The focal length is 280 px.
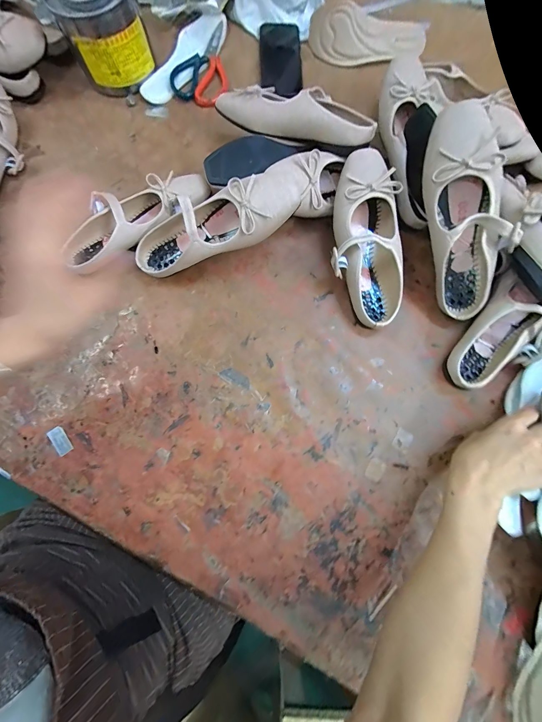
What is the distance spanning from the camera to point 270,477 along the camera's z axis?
1.237 feet

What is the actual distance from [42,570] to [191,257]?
1.462 feet

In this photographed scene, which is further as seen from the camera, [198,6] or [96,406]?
[198,6]

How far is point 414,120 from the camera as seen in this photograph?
39.4cm

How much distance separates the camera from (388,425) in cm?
38.9

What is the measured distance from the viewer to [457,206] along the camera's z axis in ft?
1.25

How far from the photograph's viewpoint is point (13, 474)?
0.38m

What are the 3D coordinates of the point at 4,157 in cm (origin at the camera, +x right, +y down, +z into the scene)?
(-45.2, -34.6, 48.1)

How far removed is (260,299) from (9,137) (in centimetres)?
55.1

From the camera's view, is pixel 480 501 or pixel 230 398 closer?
pixel 480 501

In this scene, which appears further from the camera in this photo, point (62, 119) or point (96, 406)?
point (62, 119)

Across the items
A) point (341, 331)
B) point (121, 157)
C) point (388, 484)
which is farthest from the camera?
point (121, 157)

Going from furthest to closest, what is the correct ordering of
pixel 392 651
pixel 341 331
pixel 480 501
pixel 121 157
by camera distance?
pixel 121 157 → pixel 341 331 → pixel 480 501 → pixel 392 651

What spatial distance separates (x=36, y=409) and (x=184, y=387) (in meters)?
0.22

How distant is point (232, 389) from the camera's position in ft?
1.33

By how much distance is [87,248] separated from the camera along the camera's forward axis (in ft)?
1.48

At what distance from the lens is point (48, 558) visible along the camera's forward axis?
0.37m

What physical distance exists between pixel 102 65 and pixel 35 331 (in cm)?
52.7

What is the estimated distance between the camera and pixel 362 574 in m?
0.35

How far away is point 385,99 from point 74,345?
58.5 cm

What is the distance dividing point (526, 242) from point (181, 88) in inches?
24.52

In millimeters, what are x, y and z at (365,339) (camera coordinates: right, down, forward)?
(140, -32, 418)

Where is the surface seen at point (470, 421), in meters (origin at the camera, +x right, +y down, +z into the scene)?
(0.272, 0.083, 0.386)
